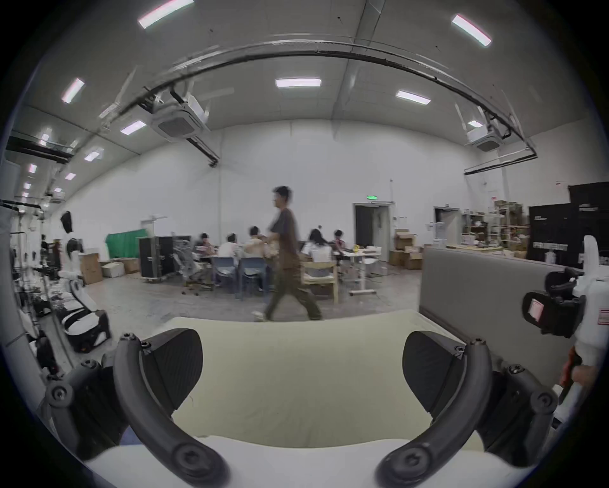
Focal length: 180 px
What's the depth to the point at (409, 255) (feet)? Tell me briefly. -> 15.9 ft.
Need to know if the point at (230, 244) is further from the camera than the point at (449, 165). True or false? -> false
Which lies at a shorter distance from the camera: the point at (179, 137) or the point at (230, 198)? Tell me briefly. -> The closer one is the point at (179, 137).
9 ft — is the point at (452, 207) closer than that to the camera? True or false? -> false
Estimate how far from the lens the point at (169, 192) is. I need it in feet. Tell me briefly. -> 18.6 ft or so.
